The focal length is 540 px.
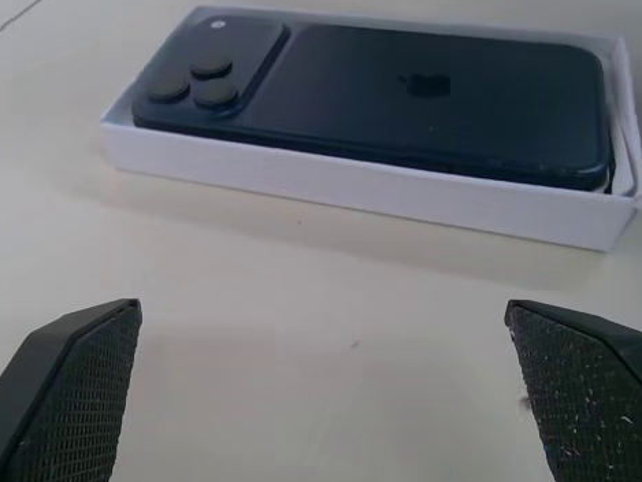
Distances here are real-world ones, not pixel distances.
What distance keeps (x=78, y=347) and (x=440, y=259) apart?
12.4 centimetres

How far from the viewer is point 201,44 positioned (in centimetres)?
22.1

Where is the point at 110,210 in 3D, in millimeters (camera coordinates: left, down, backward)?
(77, -11, -192)

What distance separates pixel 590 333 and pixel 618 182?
0.11 meters

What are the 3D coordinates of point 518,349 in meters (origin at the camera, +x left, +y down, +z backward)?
(-0.037, 0.020, -0.103)

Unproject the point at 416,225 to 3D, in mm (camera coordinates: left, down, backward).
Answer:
(-31, -5, -181)

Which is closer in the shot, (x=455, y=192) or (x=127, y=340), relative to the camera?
(x=127, y=340)

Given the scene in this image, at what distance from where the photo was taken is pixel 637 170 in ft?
0.57

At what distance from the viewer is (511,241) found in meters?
0.18

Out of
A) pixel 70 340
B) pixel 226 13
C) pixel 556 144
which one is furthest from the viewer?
pixel 226 13

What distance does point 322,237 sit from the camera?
17.9 centimetres

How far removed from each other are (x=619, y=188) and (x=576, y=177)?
2.0 cm

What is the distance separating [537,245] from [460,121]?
0.05 metres

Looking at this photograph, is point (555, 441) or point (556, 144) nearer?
point (555, 441)

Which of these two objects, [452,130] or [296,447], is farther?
[452,130]

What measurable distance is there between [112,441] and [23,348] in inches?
0.94

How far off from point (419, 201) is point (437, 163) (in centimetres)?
1.3

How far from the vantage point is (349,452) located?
122mm

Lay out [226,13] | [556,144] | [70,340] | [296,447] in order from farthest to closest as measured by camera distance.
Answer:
[226,13] → [556,144] → [296,447] → [70,340]

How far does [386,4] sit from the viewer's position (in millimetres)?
289

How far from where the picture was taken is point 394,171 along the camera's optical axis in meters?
0.17

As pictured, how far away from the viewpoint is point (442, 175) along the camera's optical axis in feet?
0.55

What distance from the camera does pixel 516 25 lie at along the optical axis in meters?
0.27
